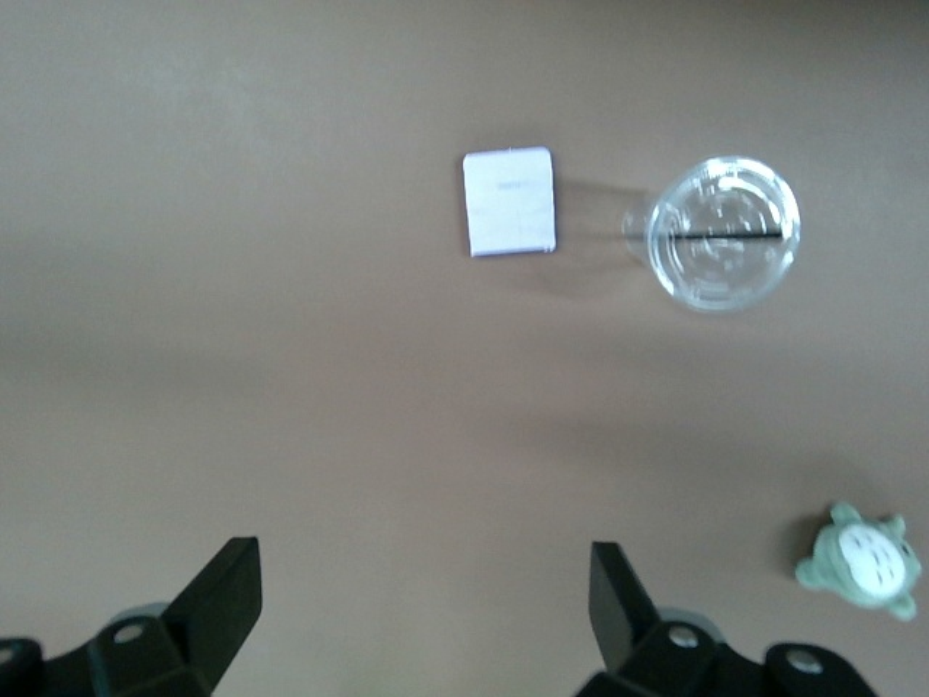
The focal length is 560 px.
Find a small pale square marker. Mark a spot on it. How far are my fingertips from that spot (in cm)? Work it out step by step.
Where the fingertips would meet: pixel (431, 555), depth ≈ 16.4 cm
Small pale square marker: pixel (508, 182), depth ≈ 47.7 cm
Ahead = object depth − fingertip depth = 47.7 − 16.4 = 31.3 cm
Right of the fingertips ≈ 4.5 cm
Down from the fingertips ≈ -20.3 cm
Total distance = √(ahead² + right² + down²) = √(31.3² + 4.5² + (-20.3)²) = 37.6 cm
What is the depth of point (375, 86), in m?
0.472
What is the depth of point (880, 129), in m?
0.479
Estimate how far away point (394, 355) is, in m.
0.531
